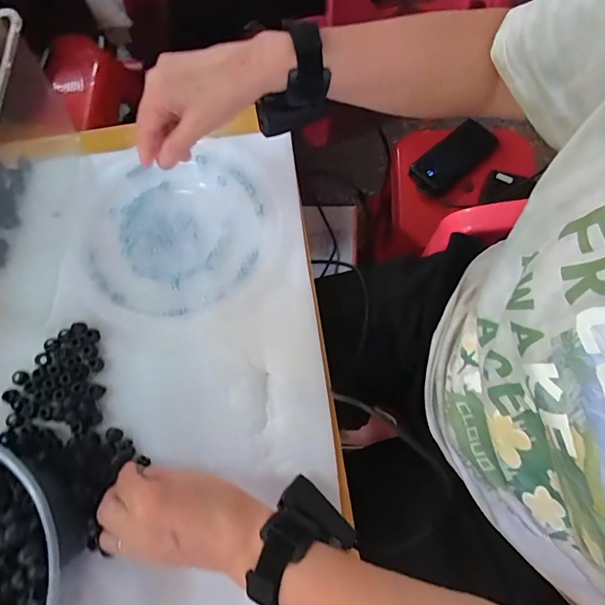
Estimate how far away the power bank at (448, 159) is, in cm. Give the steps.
Endpoints: (419, 189), (488, 129)
Real size ~ 16.7 cm
Size in pixels = sqrt((488 - 419)**2 + (189 - 129)**2) = 91 px
Focal length ~ 430 px
Depth = focal length * real size / size in pixels = 430 * 16.7 / 91 = 78.9 cm
